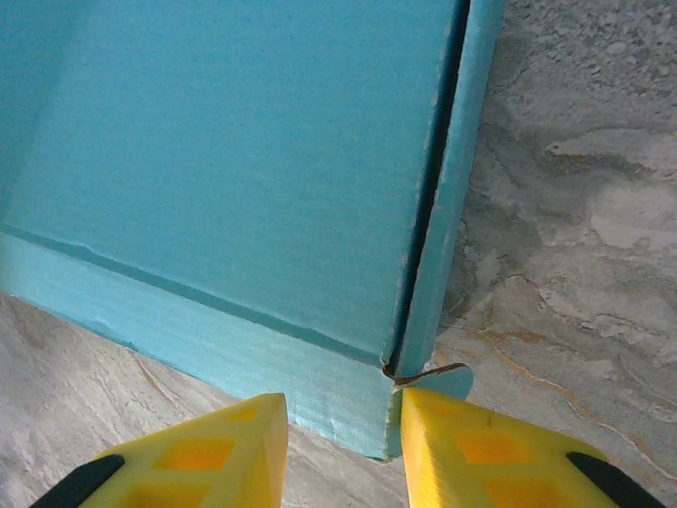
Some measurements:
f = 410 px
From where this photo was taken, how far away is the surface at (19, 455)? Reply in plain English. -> 24.9 cm or so.
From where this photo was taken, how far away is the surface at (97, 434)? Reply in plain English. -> 20.7 cm or so.
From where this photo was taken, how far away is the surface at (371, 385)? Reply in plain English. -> 8.6 cm or so.
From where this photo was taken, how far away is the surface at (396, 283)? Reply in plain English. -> 8.7 cm or so.
